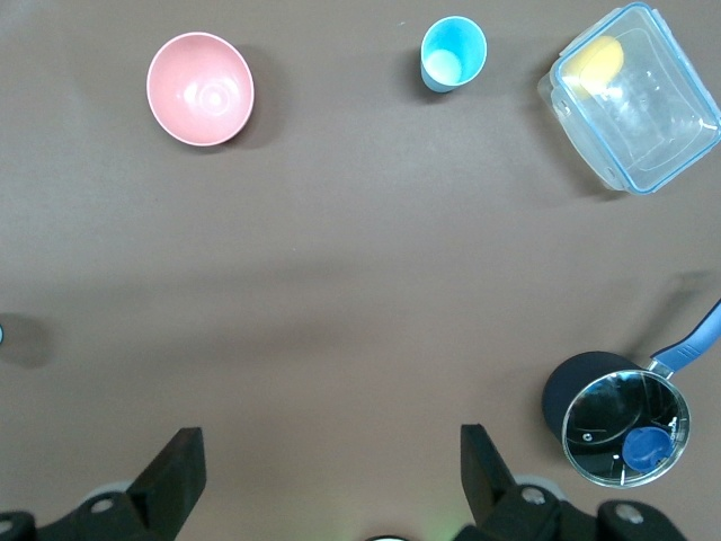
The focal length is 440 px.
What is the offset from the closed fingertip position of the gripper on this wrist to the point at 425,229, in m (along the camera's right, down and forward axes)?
(0.099, -0.121, 0.454)

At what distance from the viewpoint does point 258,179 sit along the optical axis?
60.9 centimetres

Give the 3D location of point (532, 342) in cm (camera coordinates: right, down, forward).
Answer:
(25.1, 10.4, 64.6)

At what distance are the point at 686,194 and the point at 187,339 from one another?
74.8 cm

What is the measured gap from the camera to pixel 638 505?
0.319ft

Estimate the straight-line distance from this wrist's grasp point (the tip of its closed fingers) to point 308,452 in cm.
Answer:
57.0

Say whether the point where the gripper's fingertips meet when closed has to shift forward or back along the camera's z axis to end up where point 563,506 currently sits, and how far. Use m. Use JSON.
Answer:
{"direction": "back", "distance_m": 0.062}

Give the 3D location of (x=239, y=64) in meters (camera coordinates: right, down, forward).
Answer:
(-0.156, -0.261, 0.545)

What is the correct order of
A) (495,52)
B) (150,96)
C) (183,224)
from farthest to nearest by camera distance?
(183,224), (495,52), (150,96)

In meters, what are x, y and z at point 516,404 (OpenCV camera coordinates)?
(0.235, 0.202, 0.664)

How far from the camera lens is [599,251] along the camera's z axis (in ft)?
2.04

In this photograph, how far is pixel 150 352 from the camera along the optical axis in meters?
0.66

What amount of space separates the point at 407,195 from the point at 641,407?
0.46 m

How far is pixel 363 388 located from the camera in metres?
0.66

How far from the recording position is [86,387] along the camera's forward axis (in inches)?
26.28

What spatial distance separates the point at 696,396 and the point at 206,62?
33.57 inches

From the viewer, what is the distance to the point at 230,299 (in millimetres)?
640

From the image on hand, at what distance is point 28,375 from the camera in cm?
66.5

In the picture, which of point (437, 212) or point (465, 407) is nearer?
point (437, 212)

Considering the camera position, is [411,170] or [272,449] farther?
[272,449]

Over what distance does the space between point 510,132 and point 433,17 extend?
0.18m

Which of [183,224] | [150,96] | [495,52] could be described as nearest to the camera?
[150,96]

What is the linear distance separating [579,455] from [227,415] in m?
0.53

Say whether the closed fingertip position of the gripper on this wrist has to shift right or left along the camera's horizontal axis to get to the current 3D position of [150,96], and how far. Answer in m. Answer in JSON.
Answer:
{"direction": "left", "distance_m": 0.255}

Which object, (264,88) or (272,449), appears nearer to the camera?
(264,88)

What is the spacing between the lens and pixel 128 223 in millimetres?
621

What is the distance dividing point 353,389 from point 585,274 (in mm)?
381
